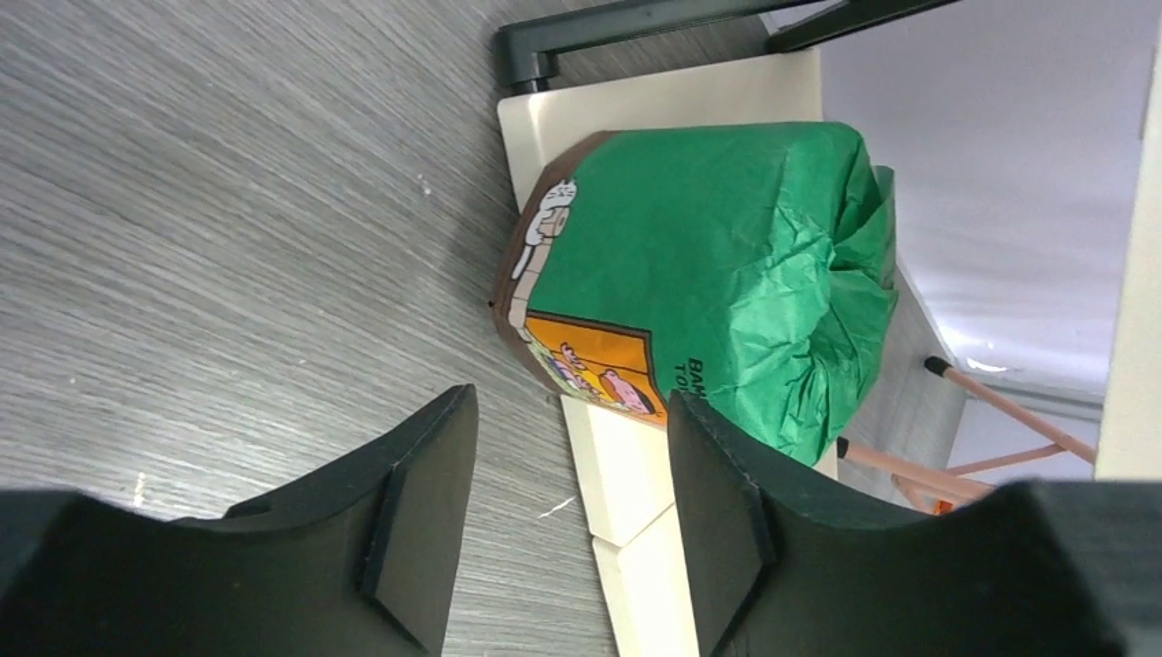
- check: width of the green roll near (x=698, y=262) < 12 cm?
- Yep.
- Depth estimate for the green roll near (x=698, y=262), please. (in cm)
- 16.8 cm.
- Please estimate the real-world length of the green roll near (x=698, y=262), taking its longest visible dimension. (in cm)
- 13.8 cm.
